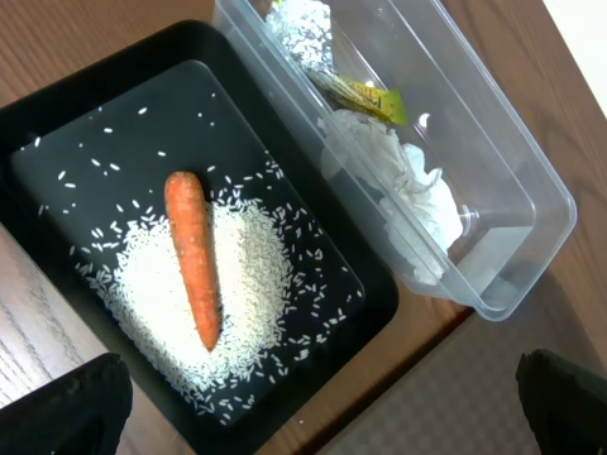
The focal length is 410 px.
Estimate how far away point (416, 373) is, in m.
0.377
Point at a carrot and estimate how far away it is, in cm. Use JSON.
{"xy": [185, 202], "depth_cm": 28.7}
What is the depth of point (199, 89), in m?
0.325
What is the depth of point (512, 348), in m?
0.421
